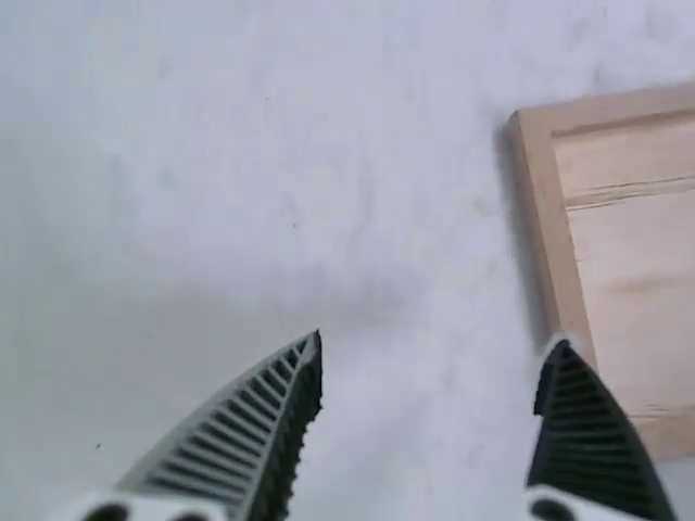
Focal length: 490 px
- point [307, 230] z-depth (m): 0.16
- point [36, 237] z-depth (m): 0.15
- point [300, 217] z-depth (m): 0.16
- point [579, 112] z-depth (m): 0.15
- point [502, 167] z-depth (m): 0.16
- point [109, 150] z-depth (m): 0.15
